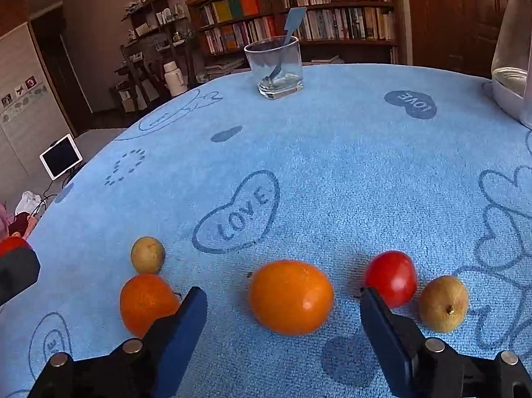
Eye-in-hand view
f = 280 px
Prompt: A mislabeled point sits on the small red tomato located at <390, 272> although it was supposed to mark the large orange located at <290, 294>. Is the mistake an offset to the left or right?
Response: right

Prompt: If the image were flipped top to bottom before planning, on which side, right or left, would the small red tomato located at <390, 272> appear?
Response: right

